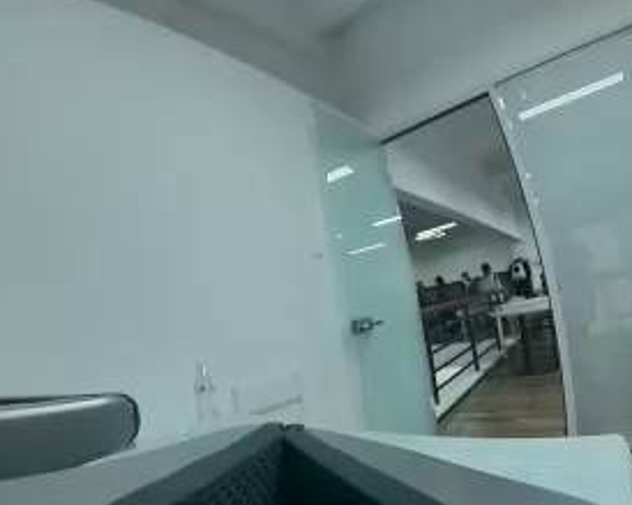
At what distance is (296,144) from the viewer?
1.899m

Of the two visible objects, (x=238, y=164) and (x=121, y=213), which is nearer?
(x=121, y=213)

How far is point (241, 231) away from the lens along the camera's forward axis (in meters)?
1.473

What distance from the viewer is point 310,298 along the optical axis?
66.45 inches

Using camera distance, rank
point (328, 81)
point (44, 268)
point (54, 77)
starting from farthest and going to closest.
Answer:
point (328, 81), point (54, 77), point (44, 268)

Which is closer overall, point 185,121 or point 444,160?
point 185,121

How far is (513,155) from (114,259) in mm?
2193

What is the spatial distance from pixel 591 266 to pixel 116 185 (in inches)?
91.55

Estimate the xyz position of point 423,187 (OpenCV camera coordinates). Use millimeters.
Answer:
(973, -580, 3083)

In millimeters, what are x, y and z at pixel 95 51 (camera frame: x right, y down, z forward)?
(-871, -810, 1123)

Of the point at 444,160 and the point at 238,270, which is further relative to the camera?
the point at 444,160

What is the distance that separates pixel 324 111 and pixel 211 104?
0.854m

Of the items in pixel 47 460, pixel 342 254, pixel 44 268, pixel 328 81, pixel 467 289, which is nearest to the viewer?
pixel 47 460

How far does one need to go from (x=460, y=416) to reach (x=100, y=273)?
2978 mm

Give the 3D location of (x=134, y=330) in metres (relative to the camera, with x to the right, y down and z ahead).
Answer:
(-0.590, 0.261, 1.043)

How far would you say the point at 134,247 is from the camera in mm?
1109

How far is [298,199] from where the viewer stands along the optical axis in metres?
1.801

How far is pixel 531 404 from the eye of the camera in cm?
262.9

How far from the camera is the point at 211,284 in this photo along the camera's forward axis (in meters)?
1.302

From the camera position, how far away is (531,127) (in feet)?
6.251

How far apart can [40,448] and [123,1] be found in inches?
82.37

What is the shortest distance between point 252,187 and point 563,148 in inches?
70.22

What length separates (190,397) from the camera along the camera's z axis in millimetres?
1129
